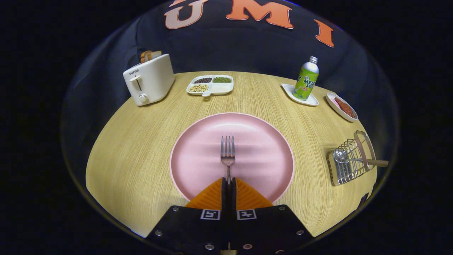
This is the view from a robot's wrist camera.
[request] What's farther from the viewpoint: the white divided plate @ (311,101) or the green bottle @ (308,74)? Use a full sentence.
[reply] Of the white divided plate @ (311,101) and the green bottle @ (308,74), the more distant from the viewpoint is the white divided plate.
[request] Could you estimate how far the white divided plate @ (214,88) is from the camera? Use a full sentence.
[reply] The white divided plate @ (214,88) sits 325 mm from the camera.
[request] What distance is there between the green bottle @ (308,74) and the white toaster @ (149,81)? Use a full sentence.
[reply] As the crow flies, the green bottle @ (308,74) to the white toaster @ (149,81) is 455 mm.
